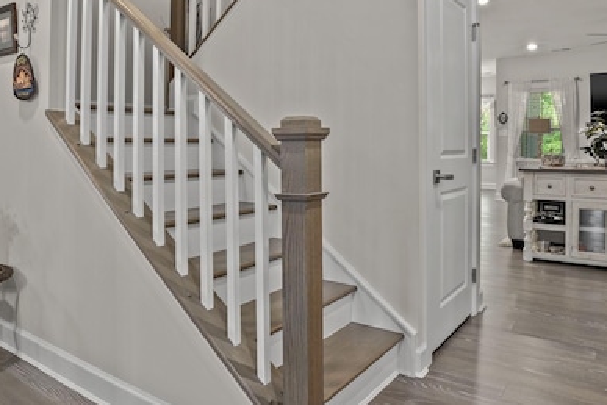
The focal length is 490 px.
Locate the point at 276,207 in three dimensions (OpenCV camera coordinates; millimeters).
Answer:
(-156, 19, 2806)

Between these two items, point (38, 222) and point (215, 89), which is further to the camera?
point (38, 222)

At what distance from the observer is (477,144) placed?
3209 millimetres

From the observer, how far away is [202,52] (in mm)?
3088

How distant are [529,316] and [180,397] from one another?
234 cm

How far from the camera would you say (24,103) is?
245 cm

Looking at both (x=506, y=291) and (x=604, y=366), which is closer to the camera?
(x=604, y=366)

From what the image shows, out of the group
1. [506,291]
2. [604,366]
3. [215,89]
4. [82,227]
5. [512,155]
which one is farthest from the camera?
[512,155]

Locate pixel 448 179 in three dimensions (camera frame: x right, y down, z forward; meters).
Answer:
(0.79, -0.14, 2.71)

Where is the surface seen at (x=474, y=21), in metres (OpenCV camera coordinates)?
(1.10, -1.17, 3.10)

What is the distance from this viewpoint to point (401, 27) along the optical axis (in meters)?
2.36

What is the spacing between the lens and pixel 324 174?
274cm

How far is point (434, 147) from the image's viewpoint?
252cm

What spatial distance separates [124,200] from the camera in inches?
80.0

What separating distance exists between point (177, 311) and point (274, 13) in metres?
1.78

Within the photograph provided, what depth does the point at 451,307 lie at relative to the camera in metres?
2.89

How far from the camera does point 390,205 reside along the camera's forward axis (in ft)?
8.26

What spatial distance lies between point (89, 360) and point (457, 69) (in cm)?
244

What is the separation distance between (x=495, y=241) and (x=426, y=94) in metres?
3.80

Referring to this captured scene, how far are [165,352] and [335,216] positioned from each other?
1.20 m

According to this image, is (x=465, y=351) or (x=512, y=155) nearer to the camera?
(x=465, y=351)

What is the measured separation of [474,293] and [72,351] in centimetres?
234

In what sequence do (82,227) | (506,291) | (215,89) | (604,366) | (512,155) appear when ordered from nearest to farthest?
(215,89), (82,227), (604,366), (506,291), (512,155)
